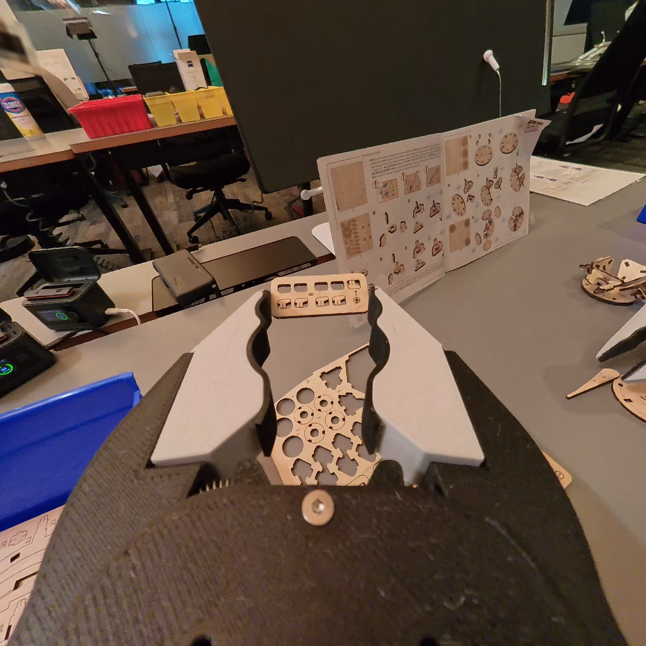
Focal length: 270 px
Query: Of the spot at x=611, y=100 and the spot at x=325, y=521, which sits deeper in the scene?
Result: spot at x=611, y=100
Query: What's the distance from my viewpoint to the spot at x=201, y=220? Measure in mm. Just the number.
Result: 2014
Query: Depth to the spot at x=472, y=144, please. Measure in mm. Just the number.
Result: 336
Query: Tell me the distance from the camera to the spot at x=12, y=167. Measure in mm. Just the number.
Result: 1055
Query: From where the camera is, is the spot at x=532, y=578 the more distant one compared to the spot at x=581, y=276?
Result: Nope
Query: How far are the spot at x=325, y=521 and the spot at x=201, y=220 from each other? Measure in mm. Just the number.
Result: 2305
